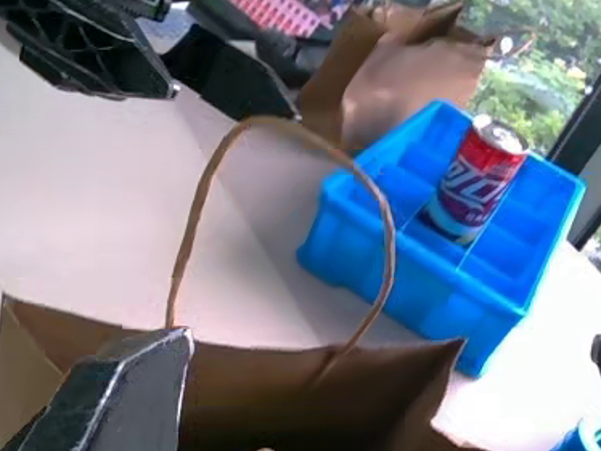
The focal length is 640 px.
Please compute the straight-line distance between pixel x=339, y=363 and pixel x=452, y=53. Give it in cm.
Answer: 59.0
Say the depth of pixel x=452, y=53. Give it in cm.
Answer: 77.8
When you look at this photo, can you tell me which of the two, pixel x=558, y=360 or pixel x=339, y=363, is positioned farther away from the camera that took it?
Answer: pixel x=558, y=360
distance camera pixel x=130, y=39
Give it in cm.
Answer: 21.3
